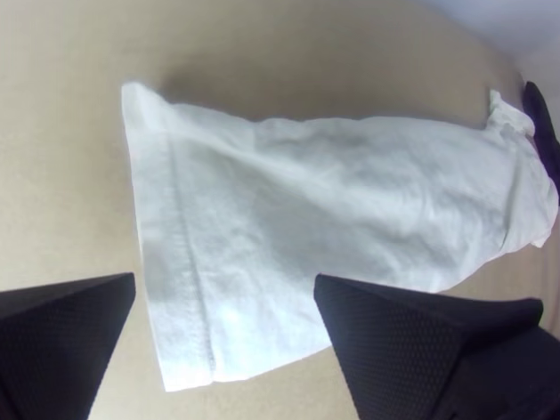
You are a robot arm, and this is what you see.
What's the distance from my viewpoint to the spot at [118, 380], in inches? Format: JSON Answer: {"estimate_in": 4.9}
Compute the depth of the t-shirt located at [281, 216] in camera coordinates. Answer in inches. Format: JSON Answer: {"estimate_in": 6.5}
does the camera sit more than 20 inches from the spot at [430, 276]
Format: JSON Answer: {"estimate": false}
How far is the spot at [352, 306] from where the picture was taken, in inches? Format: JSON Answer: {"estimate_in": 3.5}
Compare the depth of the spot at [340, 198] and the spot at [197, 168]. Which is farther? Format: JSON Answer: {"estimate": "spot at [340, 198]"}
What's the camera's distance to the spot at [145, 98], in inches? Format: JSON Answer: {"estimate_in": 5.6}
Give the depth of the spot at [271, 296] relative to the camera. Answer in inches. Format: JSON Answer: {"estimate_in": 6.1}
Taking depth into account, what's the distance between the spot at [118, 380] and the t-shirt located at [281, 216], in inches? Format: JSON Answer: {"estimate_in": 4.9}
